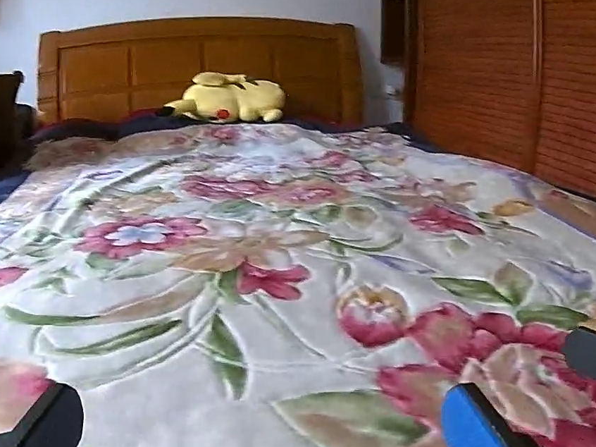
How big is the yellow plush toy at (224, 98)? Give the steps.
Actual size ≈ 37.3 cm
Edges: (183, 94), (284, 104)
Apparent size = √((284 - 183)² + (104 - 94)²) = 101 px
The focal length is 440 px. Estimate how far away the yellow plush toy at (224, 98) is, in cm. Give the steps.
Distance from the camera = focal length · actual size / apparent size = 440 · 37.3 / 101 = 162.5 cm
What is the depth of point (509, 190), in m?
0.782
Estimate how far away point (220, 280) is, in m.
0.512
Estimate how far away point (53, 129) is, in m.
1.402
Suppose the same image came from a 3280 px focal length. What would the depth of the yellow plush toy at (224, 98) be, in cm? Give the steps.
Distance from the camera = focal length · actual size / apparent size = 3280 · 37.3 / 101 = 1211.3 cm
